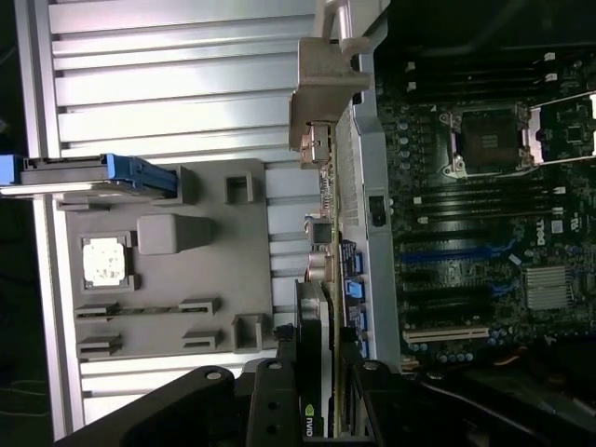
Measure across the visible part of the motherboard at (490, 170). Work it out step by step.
Physical span: about 30.5 cm
Endpoints: (483, 60), (503, 350)
Span in the image = sqrt((503 - 483)^2 + (350 - 60)^2) = 291 px
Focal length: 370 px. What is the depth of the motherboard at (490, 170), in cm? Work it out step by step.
Depth = focal length * physical span / span in the image = 370 * 30.5 / 291 = 38.8 cm
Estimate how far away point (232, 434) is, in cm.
9.7
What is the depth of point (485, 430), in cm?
8.5
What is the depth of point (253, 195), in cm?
36.5
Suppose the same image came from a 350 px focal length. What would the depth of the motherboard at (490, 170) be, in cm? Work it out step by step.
Depth = focal length * physical span / span in the image = 350 * 30.5 / 291 = 36.7 cm
